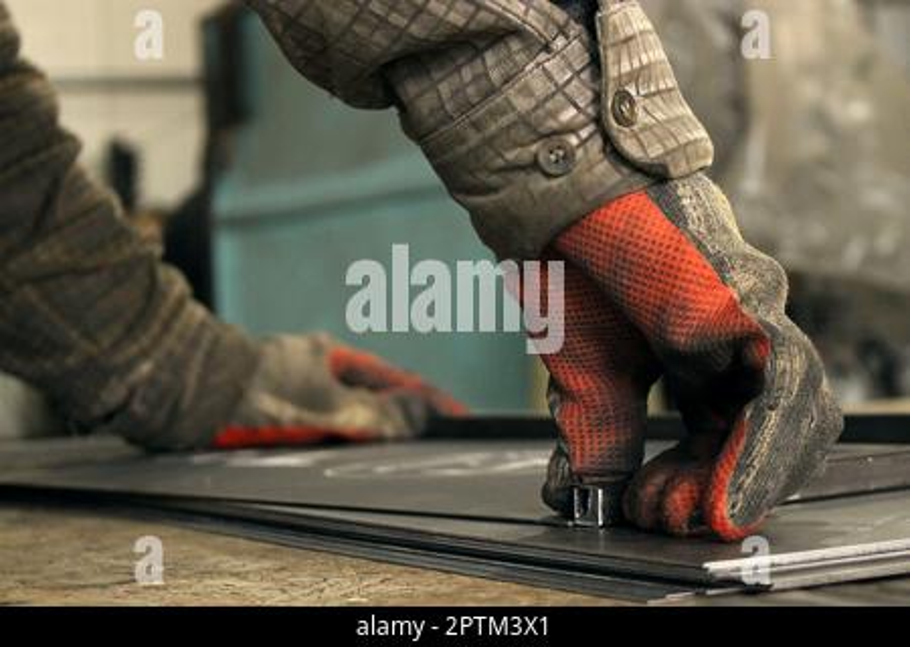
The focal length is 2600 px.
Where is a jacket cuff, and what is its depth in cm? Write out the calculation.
Pixel: (534, 154)
Edge pixels: (478, 233), (595, 47)
Apparent size = √((595 - 478)² + (233 - 47)²) = 220 px
True size ≈ 9.5 cm
Distance = focal length × true size / apparent size = 2600 × 9.5 / 220 = 112.3 cm
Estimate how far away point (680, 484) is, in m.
1.140
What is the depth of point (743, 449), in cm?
110.3
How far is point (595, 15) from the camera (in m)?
1.128
